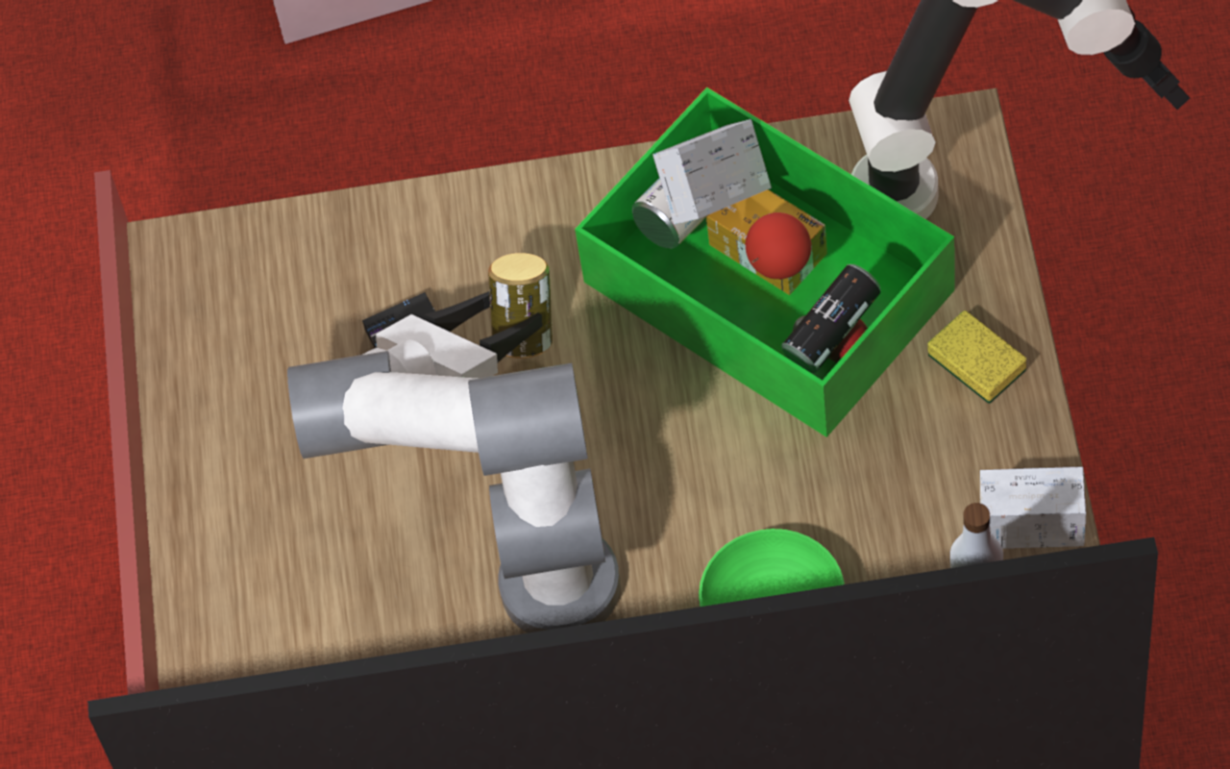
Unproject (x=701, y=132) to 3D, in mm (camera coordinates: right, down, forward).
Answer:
(109, -317, 4596)

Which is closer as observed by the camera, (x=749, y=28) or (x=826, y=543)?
(x=826, y=543)

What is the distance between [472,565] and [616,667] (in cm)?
45.2

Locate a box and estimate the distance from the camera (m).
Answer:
(712,171), 4.409 m

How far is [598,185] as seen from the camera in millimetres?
4635

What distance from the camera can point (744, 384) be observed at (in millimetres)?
4462

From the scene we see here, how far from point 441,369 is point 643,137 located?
120.7 centimetres

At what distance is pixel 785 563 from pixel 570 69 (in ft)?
4.653

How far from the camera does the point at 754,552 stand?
4.310 m

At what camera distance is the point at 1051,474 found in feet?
14.010

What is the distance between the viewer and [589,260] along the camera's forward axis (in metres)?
4.501

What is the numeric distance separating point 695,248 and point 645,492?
1.152ft

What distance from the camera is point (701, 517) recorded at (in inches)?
172.17

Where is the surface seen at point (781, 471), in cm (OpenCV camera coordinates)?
(20.0, 10.4, 439.7)

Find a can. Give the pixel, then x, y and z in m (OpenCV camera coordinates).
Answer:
[521,299], at (-0.113, -0.102, 4.406)

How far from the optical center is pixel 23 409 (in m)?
5.293

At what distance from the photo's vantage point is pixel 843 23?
18.131 ft

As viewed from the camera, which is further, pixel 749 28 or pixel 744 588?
pixel 749 28
